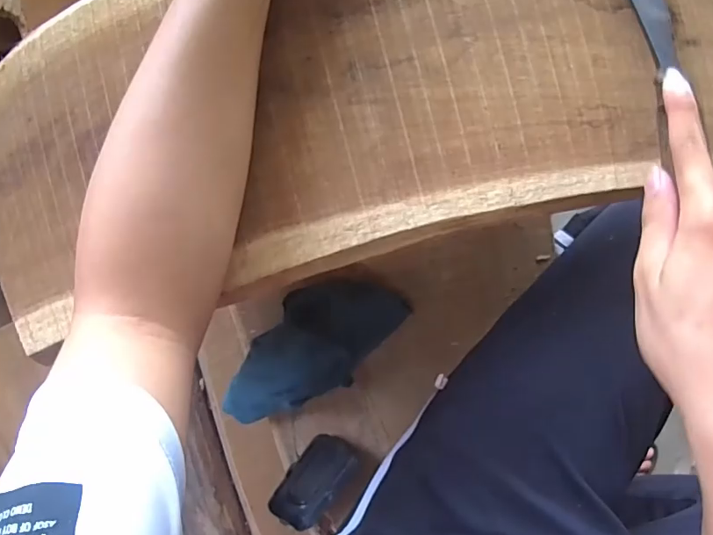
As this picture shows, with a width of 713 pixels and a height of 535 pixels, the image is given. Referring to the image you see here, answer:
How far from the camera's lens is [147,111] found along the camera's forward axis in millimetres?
231

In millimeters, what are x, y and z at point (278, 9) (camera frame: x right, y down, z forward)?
(-48, -149, 286)

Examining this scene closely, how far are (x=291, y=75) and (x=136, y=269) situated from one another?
13.3 centimetres

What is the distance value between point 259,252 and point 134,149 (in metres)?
0.101

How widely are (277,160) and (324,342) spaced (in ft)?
0.627

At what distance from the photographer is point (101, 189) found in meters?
0.239

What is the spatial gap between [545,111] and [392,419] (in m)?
0.339

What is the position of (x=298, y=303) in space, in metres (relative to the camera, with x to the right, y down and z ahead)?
(-0.050, 0.030, 0.464)

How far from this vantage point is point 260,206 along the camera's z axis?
11.94 inches

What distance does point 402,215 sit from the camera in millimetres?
300

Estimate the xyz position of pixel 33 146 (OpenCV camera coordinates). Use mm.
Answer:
(-211, -87, 302)

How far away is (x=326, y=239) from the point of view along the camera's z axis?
304 millimetres

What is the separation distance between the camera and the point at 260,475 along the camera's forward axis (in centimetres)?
61.7

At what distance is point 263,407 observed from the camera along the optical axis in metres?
0.461

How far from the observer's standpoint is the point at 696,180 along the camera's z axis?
21.2 cm

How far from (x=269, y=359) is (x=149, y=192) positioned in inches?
9.40

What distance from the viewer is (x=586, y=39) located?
0.275 metres

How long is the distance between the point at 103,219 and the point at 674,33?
13.06 inches
